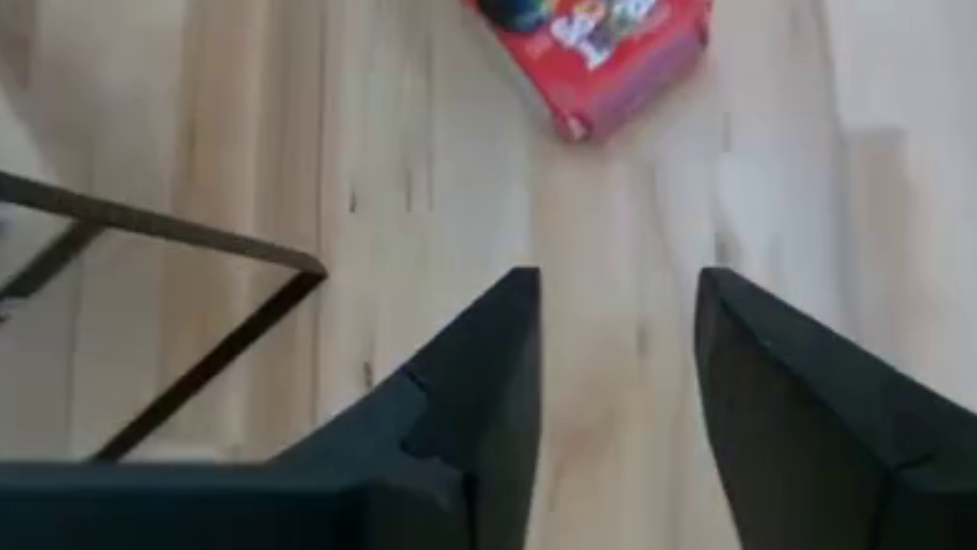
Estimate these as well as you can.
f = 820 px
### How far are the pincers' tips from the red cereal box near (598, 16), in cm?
21.9

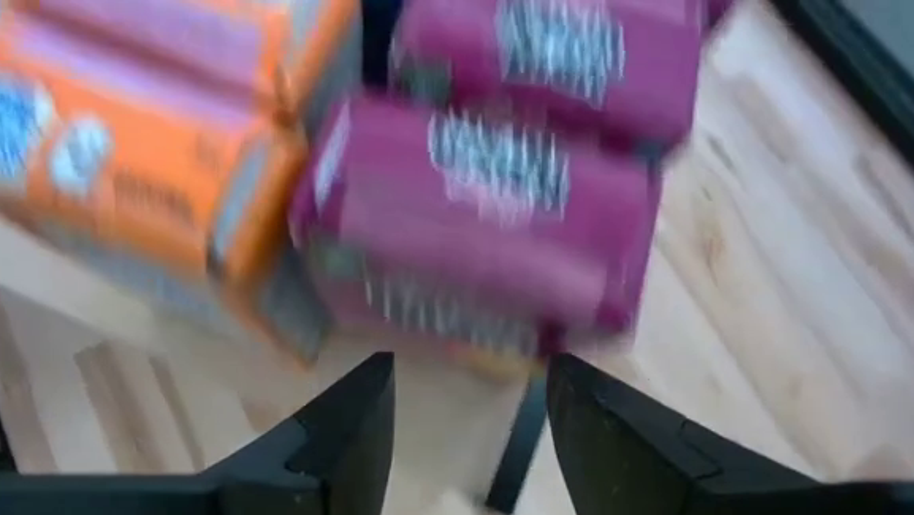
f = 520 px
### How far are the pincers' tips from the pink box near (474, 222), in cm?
3.2

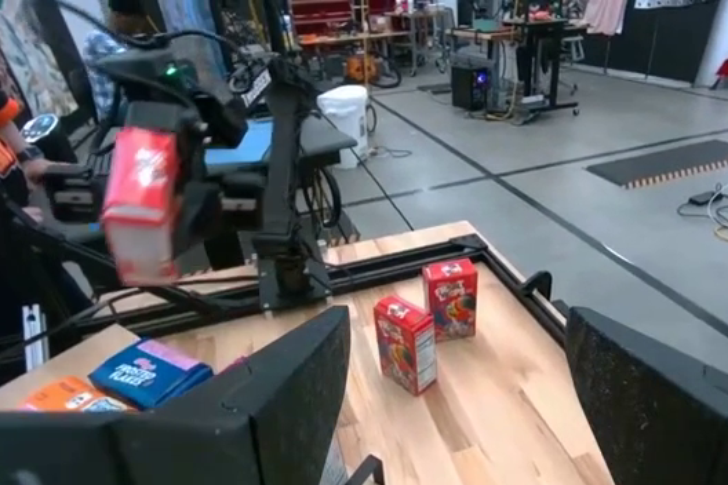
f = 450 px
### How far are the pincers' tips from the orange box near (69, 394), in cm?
28.5

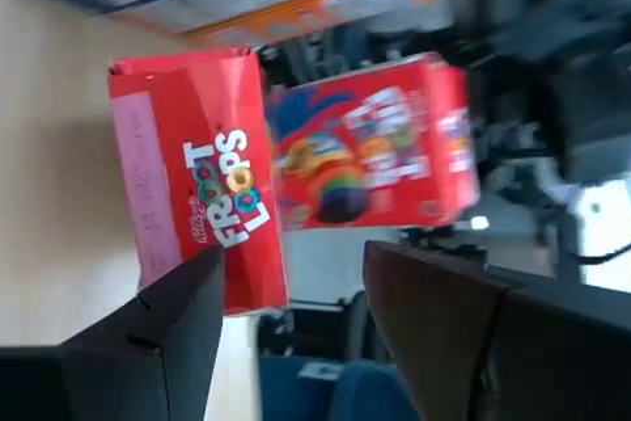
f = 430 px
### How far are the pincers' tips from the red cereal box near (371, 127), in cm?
10.4

